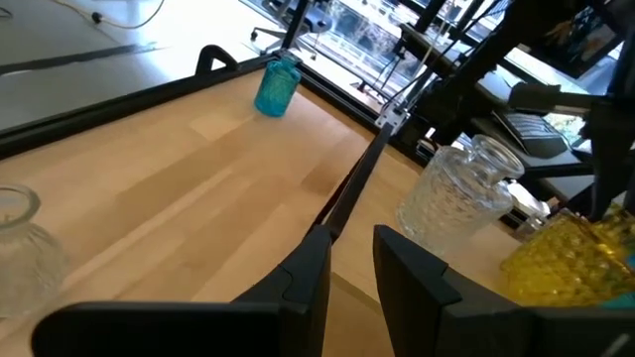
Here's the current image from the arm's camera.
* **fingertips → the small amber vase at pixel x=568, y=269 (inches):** 9.2
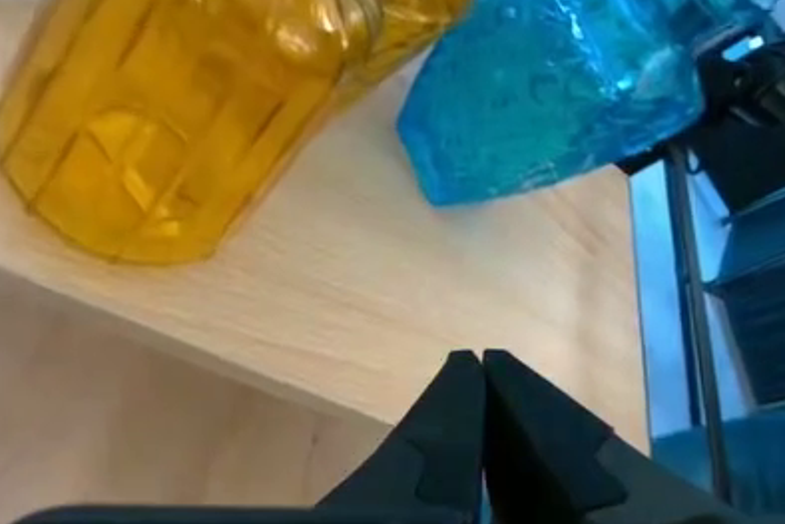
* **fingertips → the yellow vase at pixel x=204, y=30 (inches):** 3.2
